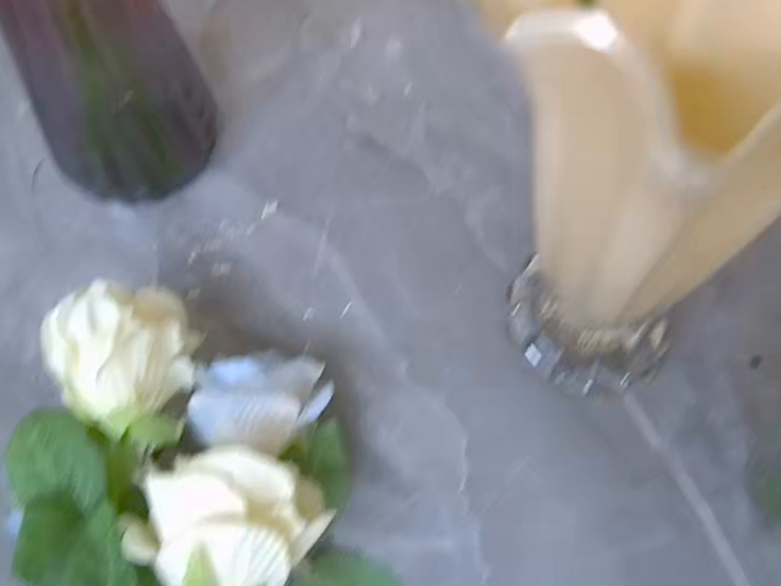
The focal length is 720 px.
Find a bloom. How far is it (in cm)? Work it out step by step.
Position in the image: (258, 399)
Endpoints: (190, 399), (326, 408)
Span in pixels = √((326 − 190)² + (408 − 399)²) = 136 px
Real span ≈ 6.3 cm
Depth = focal length × real span ÷ span in pixels = 720 × 6.3 ÷ 136 = 33.4 cm
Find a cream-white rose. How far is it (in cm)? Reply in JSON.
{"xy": [117, 337], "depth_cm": 31.7}
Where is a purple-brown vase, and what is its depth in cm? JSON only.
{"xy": [103, 57], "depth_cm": 36.6}
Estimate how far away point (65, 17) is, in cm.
34.7
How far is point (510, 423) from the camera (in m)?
0.38
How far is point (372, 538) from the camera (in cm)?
35.6
